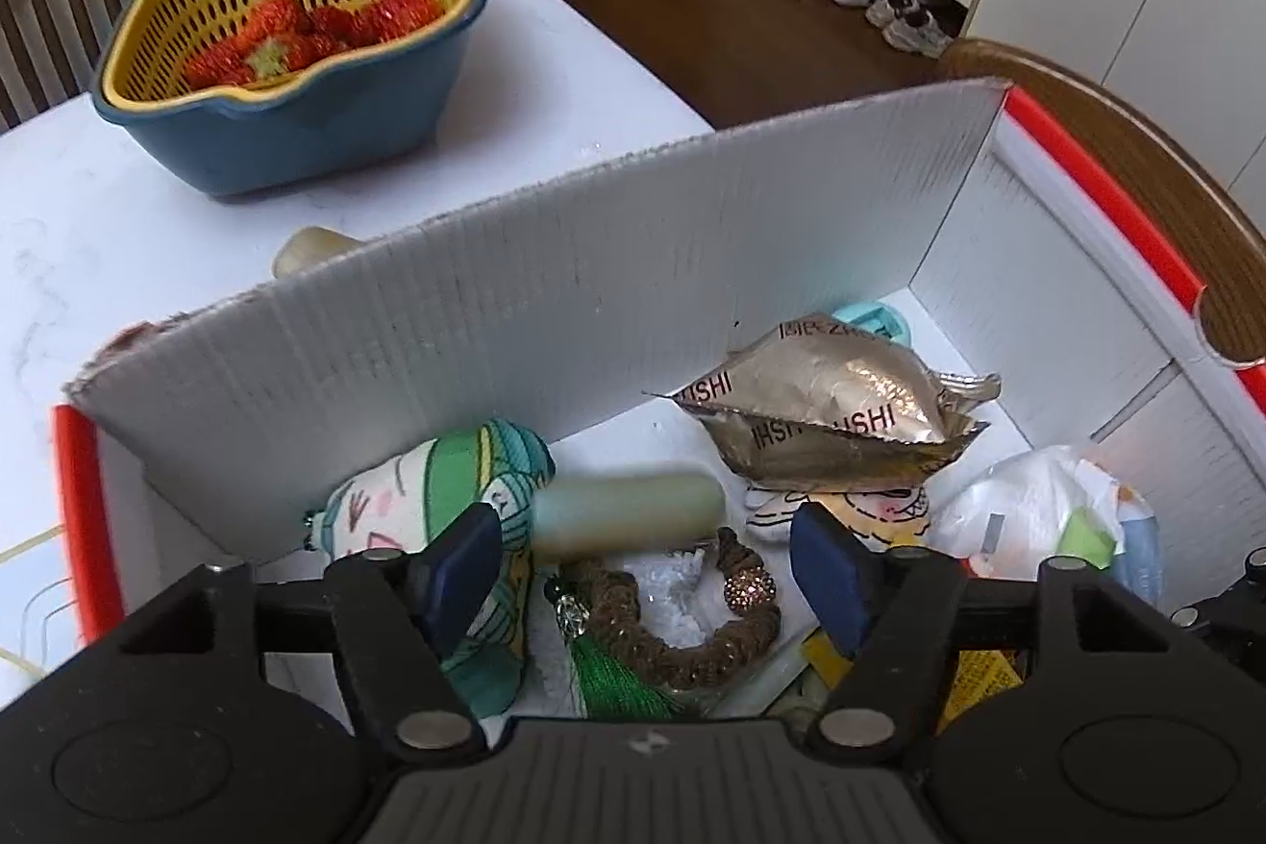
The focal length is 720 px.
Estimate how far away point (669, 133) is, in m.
0.34
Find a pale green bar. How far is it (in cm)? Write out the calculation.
Pixel: (632, 510)
Opposite edges: (623, 472), (632, 555)
Size in the image = sqrt((632 - 623)^2 + (555 - 472)^2) = 83 px
Actual size: about 2.2 cm
Distance from the camera = focal length * actual size / size in the image = 720 * 2.2 / 83 = 19.1 cm
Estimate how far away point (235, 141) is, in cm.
23.9
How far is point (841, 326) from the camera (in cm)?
20.4
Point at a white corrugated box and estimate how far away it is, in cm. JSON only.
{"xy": [617, 282], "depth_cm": 19.1}
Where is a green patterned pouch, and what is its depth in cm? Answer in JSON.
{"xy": [425, 488], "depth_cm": 17.5}
